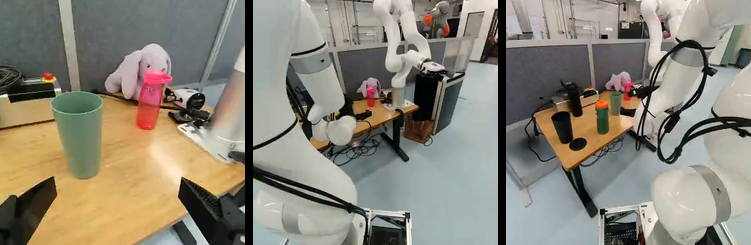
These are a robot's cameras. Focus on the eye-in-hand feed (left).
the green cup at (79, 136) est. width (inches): 3
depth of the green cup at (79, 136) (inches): 10
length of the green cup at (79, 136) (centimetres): 18
